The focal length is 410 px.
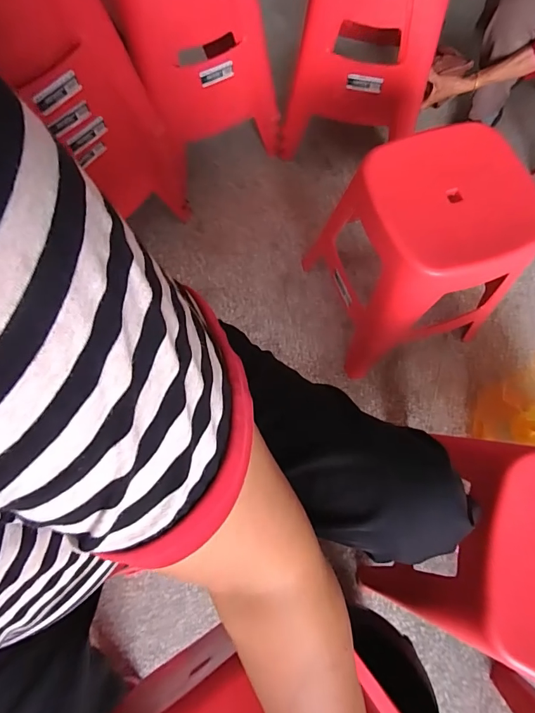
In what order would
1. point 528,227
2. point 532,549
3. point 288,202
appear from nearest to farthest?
point 532,549
point 528,227
point 288,202

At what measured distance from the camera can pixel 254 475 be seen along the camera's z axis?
0.219 m

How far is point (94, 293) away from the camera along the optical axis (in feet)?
0.373

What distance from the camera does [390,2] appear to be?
813mm

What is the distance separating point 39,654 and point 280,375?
0.409 m

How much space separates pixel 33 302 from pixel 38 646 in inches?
21.53

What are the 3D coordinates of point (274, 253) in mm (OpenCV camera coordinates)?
(23, -308, 1178)

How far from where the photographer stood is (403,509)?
0.358 metres

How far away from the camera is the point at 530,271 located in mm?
1133

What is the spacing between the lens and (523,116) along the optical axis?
1.345 metres

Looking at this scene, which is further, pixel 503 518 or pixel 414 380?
pixel 414 380

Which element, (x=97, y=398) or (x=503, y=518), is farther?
(x=503, y=518)

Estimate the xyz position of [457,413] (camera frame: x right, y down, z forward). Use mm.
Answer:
(496, 142, 1063)

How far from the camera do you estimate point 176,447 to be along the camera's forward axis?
6.00 inches

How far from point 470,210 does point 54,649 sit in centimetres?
85.5

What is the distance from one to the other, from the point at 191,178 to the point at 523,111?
116.3cm

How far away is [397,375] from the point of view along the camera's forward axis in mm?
1116

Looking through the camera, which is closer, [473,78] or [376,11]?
[376,11]

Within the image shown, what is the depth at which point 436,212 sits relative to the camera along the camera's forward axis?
71.4 centimetres

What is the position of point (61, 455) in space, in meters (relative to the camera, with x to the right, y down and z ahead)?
(-0.059, 0.028, 0.122)

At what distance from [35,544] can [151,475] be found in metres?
0.081

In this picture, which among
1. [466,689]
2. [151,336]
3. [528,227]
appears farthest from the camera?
[466,689]

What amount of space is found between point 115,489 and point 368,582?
932 mm
